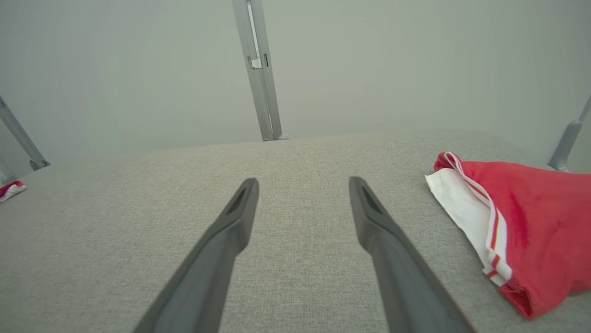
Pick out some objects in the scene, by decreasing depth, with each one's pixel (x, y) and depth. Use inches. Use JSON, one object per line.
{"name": "gray metal post", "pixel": [249, 17], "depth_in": 24.2}
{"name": "red and white cloth", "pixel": [529, 229], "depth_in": 7.5}

